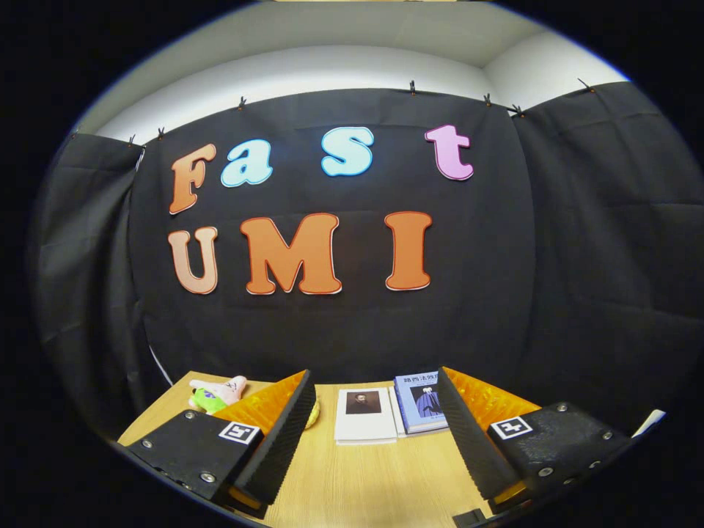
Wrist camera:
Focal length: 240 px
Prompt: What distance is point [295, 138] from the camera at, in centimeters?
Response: About 78.9 centimeters

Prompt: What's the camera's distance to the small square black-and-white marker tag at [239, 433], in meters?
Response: About 0.063 meters

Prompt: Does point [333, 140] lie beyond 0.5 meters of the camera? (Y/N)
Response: Y

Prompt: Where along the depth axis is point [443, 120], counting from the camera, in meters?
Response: About 0.774 meters

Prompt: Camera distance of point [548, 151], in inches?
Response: About 23.8 inches

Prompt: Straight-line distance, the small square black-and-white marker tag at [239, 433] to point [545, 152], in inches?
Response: About 45.2 inches

